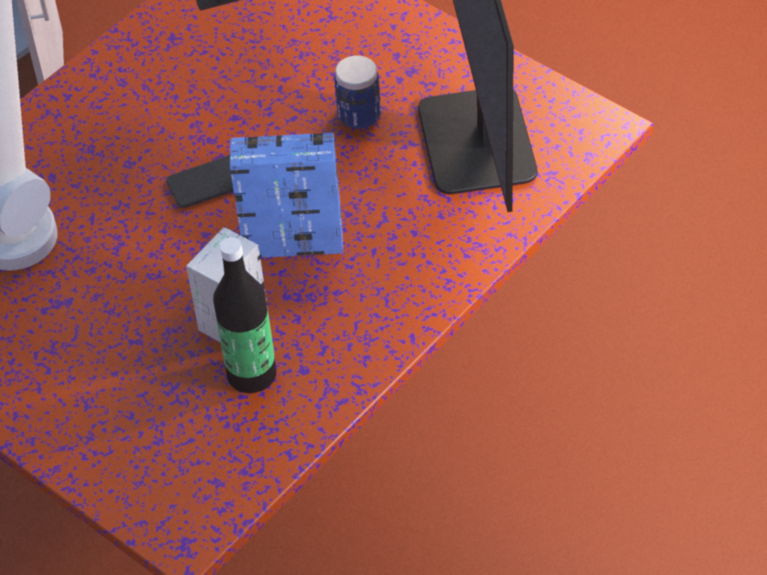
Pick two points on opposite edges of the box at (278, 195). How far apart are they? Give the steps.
Real size: about 15.9 cm
Endpoints: (235, 198), (338, 192)
Size in pixels = sqrt((338 - 235)^2 + (198 - 192)^2) = 103 px
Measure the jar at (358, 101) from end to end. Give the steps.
Real size: about 12.0 cm
Endpoints: (354, 56), (361, 127)
Size in pixels = sqrt((361 - 354)^2 + (127 - 56)^2) = 71 px
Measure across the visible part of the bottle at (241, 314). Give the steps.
Real size: about 7.5 cm
Endpoints: (216, 319), (267, 311)
Size in pixels = sqrt((267 - 216)^2 + (319 - 311)^2) = 52 px
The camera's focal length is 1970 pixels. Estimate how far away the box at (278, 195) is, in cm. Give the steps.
Distance from the camera = focal length * real size / size in pixels = 1970 * 15.9 / 103 = 304.1 cm
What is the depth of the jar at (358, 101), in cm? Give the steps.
Distance from the camera = focal length * real size / size in pixels = 1970 * 12.0 / 71 = 333.0 cm
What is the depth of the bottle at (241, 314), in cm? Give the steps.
Distance from the camera = focal length * real size / size in pixels = 1970 * 7.5 / 52 = 284.1 cm
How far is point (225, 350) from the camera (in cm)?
291.0
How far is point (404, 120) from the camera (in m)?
3.312
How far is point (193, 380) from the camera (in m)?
2.991
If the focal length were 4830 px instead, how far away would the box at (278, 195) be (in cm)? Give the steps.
Distance from the camera = focal length * real size / size in pixels = 4830 * 15.9 / 103 = 745.6 cm
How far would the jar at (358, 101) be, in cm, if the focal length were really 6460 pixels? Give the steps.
Distance from the camera = focal length * real size / size in pixels = 6460 * 12.0 / 71 = 1091.8 cm
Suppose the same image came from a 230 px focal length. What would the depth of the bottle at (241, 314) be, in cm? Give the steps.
Distance from the camera = focal length * real size / size in pixels = 230 * 7.5 / 52 = 33.2 cm
